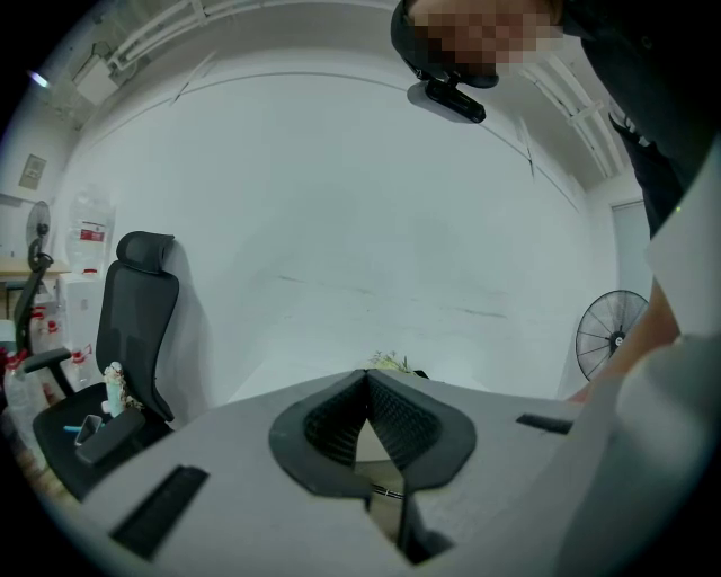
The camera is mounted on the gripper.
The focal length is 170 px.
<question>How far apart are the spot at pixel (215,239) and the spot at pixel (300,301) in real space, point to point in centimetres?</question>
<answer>42 centimetres.</answer>
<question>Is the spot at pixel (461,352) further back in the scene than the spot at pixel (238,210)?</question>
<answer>Yes.</answer>
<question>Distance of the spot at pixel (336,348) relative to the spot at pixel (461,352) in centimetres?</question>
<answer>54 centimetres.</answer>
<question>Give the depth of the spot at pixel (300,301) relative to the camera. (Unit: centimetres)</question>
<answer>57 centimetres.</answer>
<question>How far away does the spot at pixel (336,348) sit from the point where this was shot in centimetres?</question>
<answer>59 centimetres.</answer>
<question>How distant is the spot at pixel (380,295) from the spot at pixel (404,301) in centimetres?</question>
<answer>10 centimetres.</answer>
